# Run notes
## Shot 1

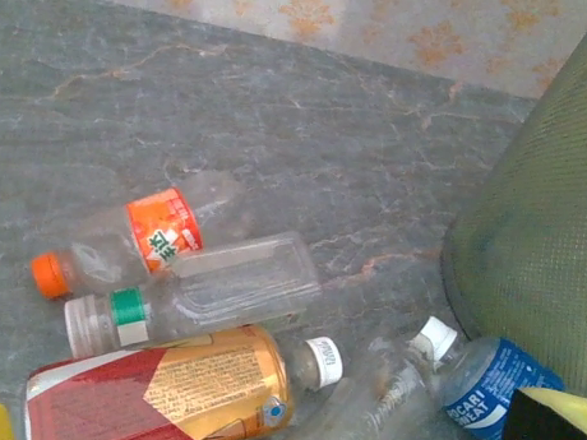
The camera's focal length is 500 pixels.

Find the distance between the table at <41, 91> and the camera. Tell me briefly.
Approximately 44.8 cm.
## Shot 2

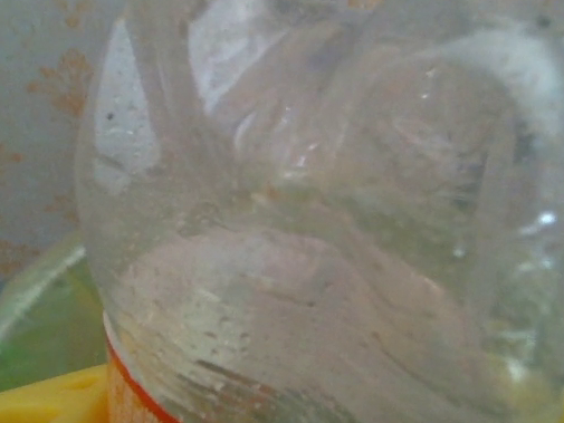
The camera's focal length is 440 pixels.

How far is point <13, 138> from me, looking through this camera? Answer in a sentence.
The depth is 30.2 cm.
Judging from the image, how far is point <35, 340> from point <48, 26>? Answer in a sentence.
The distance is about 19.9 cm.
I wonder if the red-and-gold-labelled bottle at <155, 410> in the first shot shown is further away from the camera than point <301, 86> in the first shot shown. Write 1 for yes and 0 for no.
0
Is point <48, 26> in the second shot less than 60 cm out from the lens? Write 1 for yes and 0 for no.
1
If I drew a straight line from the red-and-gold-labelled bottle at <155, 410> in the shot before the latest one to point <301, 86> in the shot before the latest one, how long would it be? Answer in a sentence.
That's roughly 37.4 cm.
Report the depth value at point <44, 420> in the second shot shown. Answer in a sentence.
I'd say 6.9 cm.
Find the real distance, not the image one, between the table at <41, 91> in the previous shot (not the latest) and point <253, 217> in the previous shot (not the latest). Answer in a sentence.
I get 23.4 cm.
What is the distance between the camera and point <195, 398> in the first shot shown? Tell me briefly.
Estimated at 26.3 cm.
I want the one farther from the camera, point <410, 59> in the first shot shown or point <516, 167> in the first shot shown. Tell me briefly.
Probably point <410, 59> in the first shot shown.
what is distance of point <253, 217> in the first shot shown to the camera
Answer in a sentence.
It's 42.0 cm away.
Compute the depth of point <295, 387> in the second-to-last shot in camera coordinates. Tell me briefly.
32.1 cm from the camera.
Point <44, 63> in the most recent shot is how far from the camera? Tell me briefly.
Close to 27.0 cm.
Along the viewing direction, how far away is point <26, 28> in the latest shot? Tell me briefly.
About 24.9 cm.
